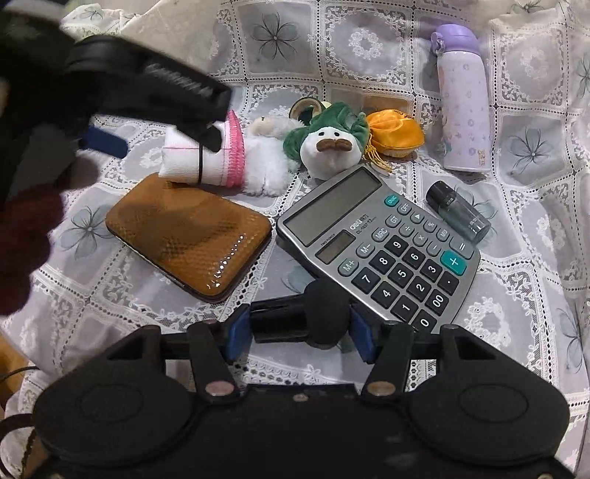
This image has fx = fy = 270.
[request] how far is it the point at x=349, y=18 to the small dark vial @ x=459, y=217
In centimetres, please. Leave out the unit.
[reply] 28.6
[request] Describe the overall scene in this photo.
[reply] Several everyday items are laid out on a pale, lace-patterned cloth with flower designs, including a large calculator, a brown textured case, a plush figure with a green head covering and a light purple bottle. A rolled white and pink cloth, a small orange pouch and a small dark bottle are there too. Black gripper hardware fills the bottom of the view, and another dark device reaches in from the left.
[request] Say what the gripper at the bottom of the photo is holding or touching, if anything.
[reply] A black cylindrical object with a rounded end
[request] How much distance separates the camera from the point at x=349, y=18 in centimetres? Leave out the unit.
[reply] 26.9
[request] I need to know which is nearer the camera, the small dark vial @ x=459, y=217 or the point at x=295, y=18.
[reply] small dark vial @ x=459, y=217
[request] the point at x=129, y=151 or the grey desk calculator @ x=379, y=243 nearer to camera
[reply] grey desk calculator @ x=379, y=243
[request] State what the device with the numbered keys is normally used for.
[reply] Doing arithmetic
